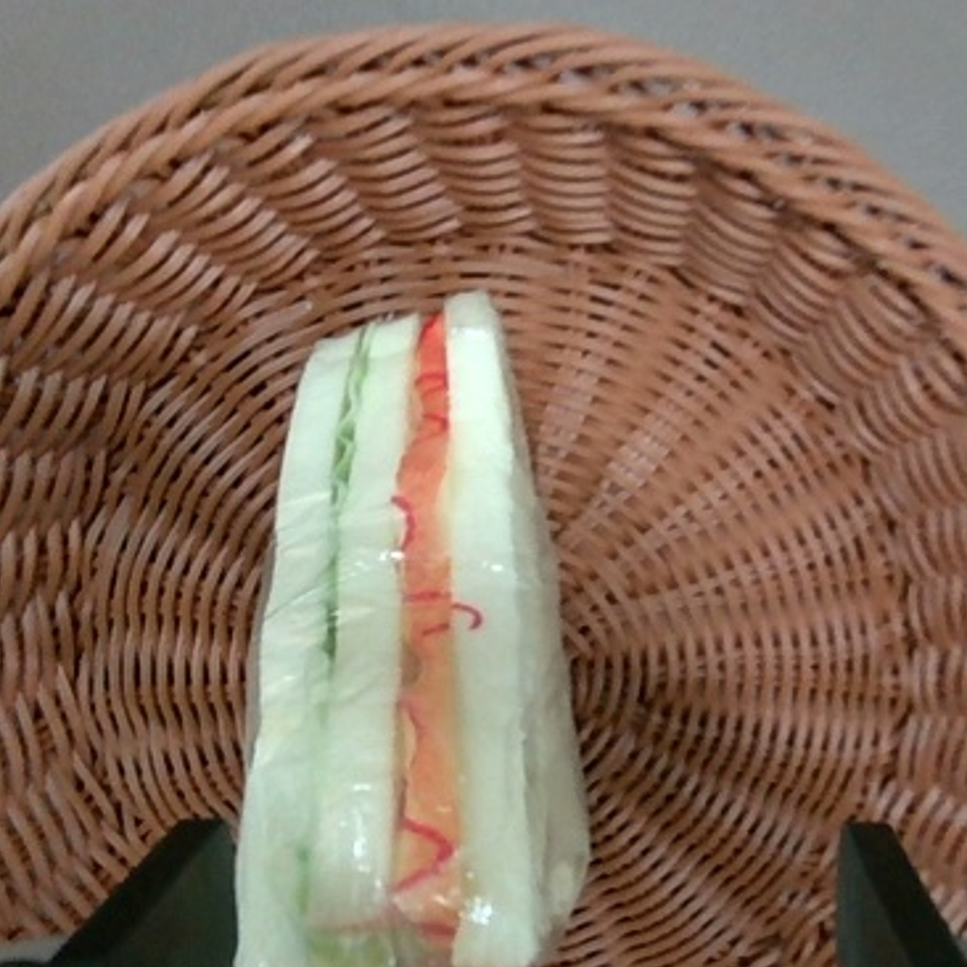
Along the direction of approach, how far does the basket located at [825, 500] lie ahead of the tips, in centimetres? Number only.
11.0
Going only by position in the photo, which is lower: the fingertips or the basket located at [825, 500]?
The fingertips.
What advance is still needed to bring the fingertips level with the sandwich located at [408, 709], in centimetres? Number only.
1.5
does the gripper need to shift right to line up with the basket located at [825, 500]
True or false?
True.
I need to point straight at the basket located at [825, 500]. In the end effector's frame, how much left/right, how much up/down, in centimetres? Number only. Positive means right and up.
[6.6, 3.7]
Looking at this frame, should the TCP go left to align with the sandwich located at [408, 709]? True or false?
True.
